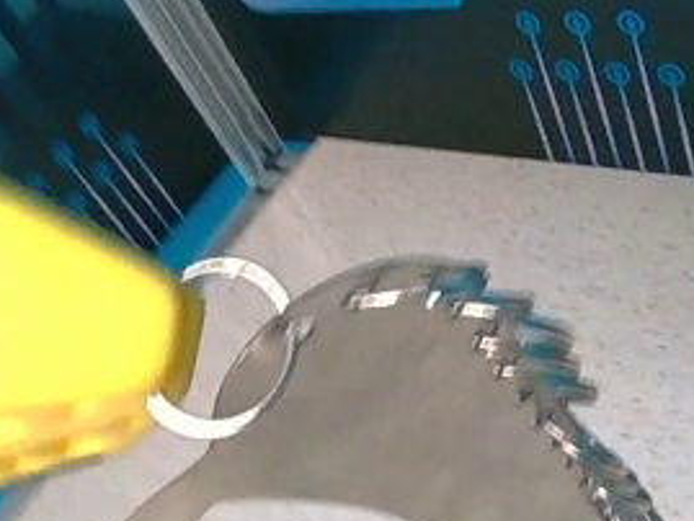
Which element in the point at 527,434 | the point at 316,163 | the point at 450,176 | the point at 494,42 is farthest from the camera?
the point at 316,163

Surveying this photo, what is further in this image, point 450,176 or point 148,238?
point 148,238

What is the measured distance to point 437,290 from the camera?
0.12 metres

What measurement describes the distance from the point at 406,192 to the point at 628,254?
20.9cm

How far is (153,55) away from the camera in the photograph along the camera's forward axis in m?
0.91

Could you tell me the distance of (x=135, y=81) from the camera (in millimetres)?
899

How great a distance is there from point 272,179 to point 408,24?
9.95 inches

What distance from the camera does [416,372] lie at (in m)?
0.12

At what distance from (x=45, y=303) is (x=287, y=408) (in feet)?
0.11

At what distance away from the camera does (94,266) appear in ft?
0.43

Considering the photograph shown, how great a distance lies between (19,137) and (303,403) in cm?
75.3

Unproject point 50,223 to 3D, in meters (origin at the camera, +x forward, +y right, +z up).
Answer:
(0.129, -0.038, 0.005)

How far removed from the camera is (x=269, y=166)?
988 millimetres

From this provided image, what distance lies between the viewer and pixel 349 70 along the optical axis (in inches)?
33.32

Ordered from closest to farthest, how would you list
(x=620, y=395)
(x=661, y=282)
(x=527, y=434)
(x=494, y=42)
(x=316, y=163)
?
(x=527, y=434), (x=620, y=395), (x=661, y=282), (x=494, y=42), (x=316, y=163)

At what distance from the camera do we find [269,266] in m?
0.84

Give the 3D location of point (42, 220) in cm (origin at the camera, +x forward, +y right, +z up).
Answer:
(12.9, -3.9, 0.5)

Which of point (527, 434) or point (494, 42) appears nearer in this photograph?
point (527, 434)

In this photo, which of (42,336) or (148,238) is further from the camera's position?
(148,238)

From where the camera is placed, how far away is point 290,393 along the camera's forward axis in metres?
0.13

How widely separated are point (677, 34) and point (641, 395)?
0.22 m

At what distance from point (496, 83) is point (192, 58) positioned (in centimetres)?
29.8

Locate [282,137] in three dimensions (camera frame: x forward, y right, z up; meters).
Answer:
(0.984, -0.063, 0.117)
